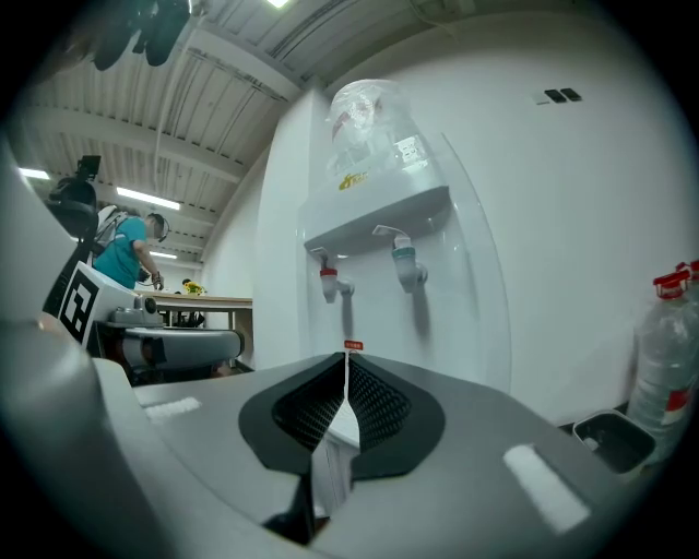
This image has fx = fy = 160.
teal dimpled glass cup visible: no
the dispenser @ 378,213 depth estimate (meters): 0.21
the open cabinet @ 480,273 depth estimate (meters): not found
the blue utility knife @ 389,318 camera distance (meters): not in view
